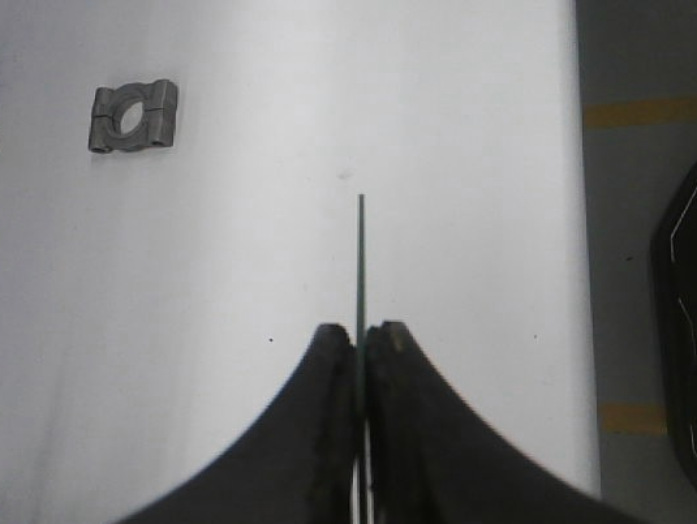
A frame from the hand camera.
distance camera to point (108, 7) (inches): 15
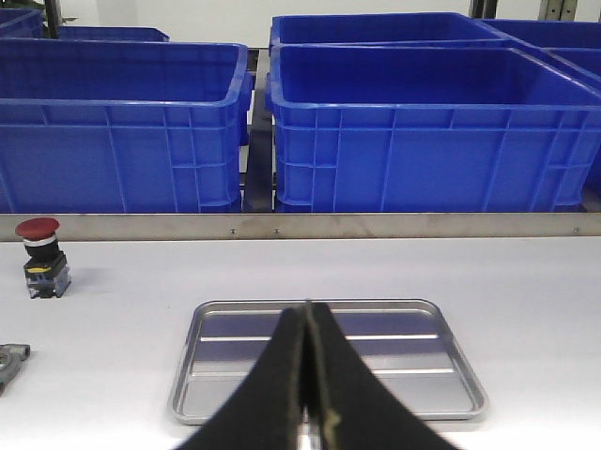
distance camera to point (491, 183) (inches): 22
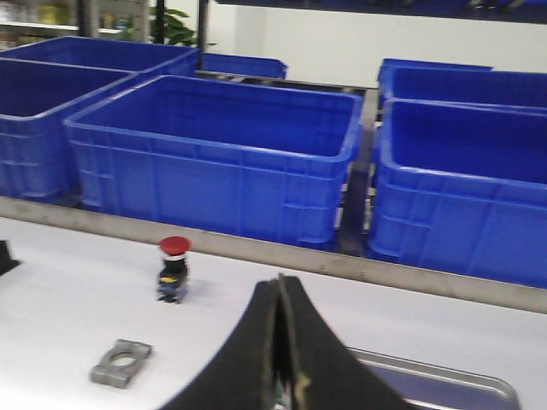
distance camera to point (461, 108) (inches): 28
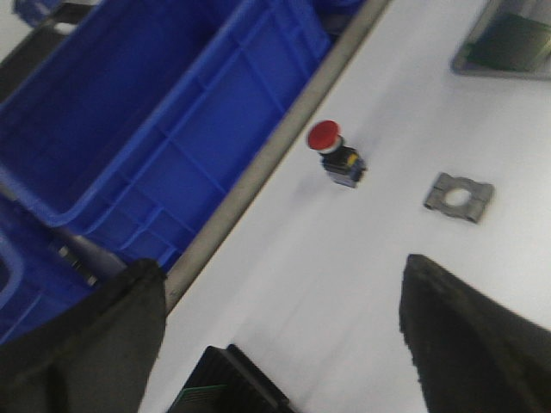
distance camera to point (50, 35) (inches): 45
